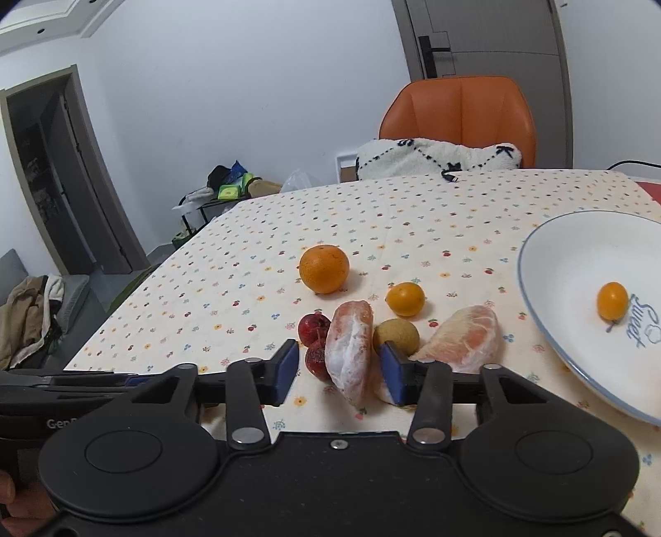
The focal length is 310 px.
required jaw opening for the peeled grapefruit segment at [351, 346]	2.5cm
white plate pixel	[537, 264]
